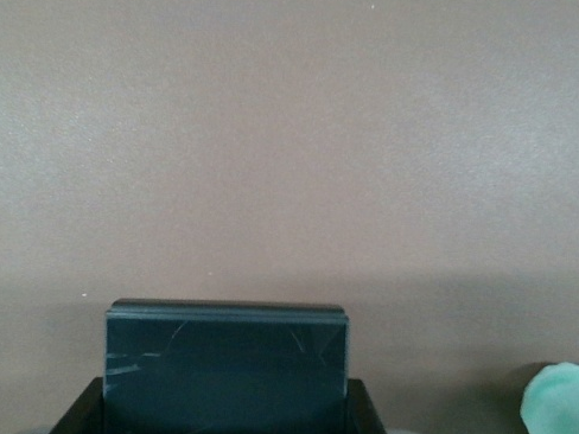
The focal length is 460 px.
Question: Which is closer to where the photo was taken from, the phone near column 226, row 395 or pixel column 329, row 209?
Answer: Between the phone near column 226, row 395 and pixel column 329, row 209, the one more in the foreground is the phone near column 226, row 395.

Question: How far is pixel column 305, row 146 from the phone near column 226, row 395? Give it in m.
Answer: distance from pixel column 305, row 146 to the phone near column 226, row 395 is roughly 0.101 m

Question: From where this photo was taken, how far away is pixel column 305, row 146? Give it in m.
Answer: From where the picture was taken, pixel column 305, row 146 is about 0.188 m away.

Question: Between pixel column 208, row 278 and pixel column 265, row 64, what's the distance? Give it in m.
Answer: The distance separating pixel column 208, row 278 and pixel column 265, row 64 is roughly 0.090 m.

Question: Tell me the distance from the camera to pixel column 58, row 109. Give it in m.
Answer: The z-distance from the camera to pixel column 58, row 109 is 0.180 m.

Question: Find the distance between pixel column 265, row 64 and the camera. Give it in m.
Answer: The distance between the camera and pixel column 265, row 64 comes out to 0.187 m.

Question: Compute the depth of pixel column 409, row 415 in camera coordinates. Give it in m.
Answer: The depth of pixel column 409, row 415 is 0.192 m.

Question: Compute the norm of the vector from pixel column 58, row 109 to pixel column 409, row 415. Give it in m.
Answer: Taking depth into account, pixel column 58, row 109 and pixel column 409, row 415 are 0.191 m apart.

